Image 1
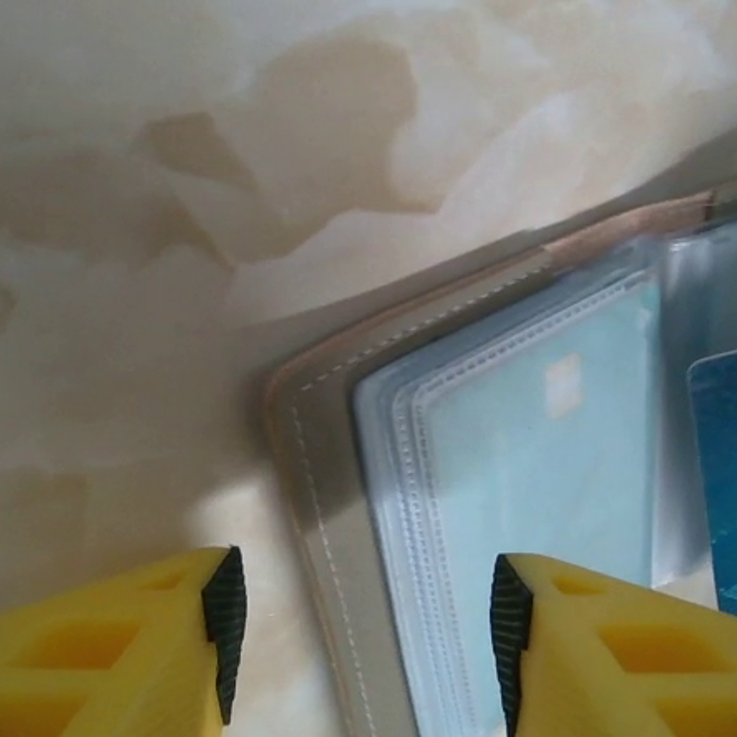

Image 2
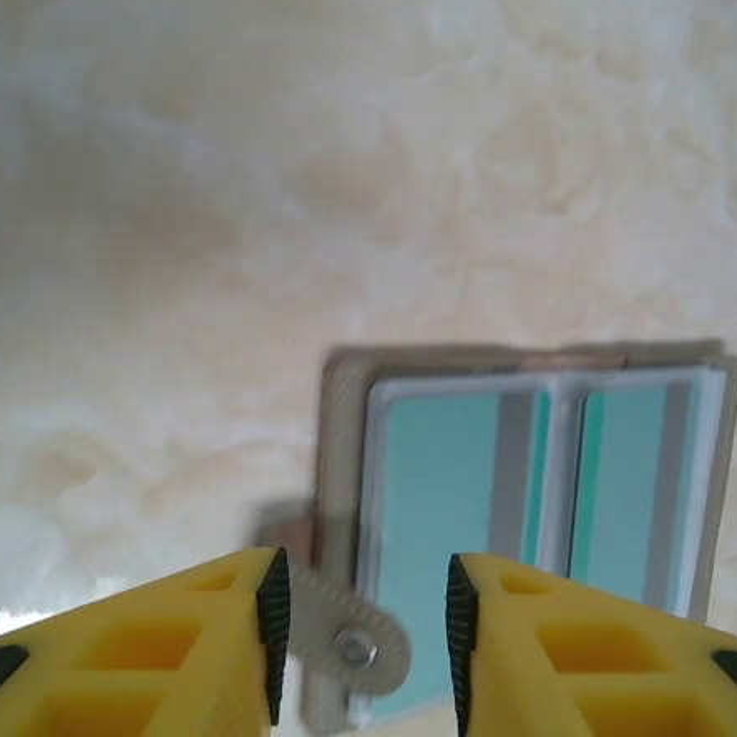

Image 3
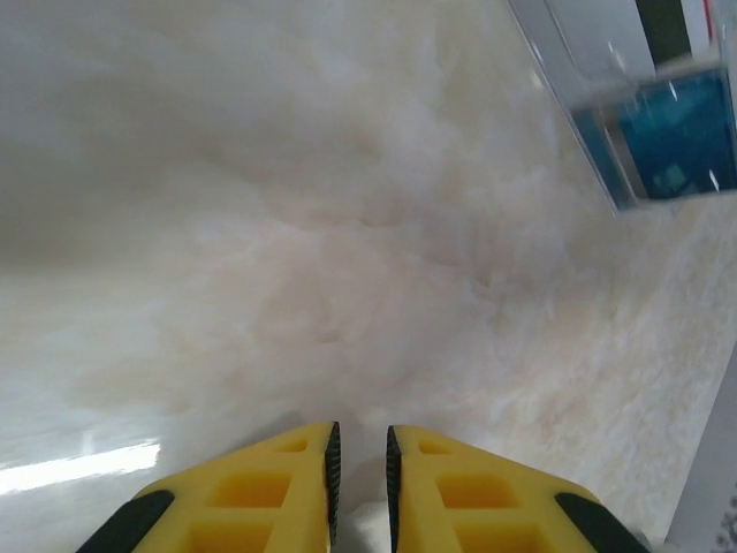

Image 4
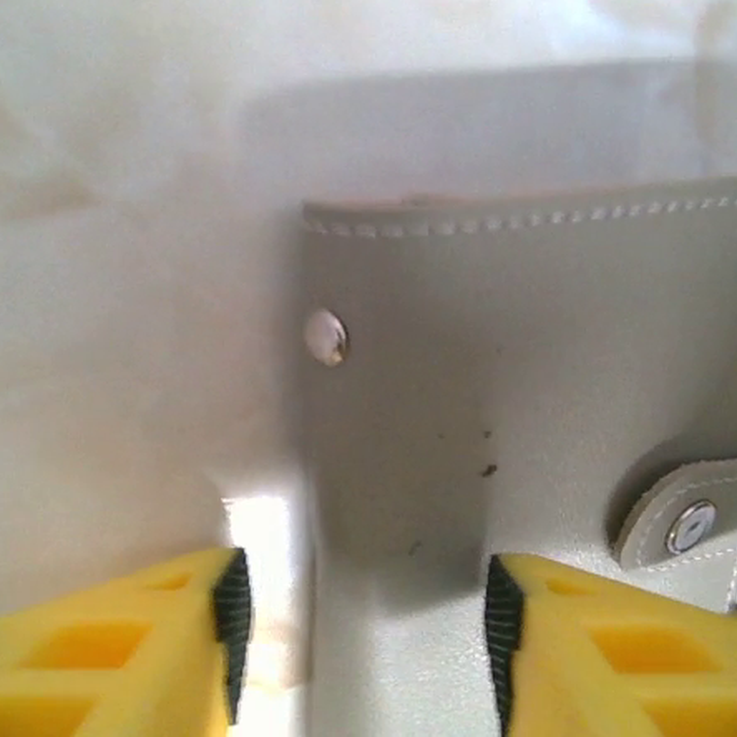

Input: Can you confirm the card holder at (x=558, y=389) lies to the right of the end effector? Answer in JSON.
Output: {"value": true}
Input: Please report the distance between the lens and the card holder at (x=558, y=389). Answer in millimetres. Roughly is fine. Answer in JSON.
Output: {"value_mm": 87}
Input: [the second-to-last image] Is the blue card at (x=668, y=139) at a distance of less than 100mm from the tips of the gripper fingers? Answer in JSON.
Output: {"value": false}
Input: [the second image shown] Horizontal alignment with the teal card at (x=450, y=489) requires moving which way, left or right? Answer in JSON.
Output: {"value": "right"}
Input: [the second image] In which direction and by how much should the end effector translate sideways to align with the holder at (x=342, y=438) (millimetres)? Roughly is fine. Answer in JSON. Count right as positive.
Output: {"right_mm": -7}
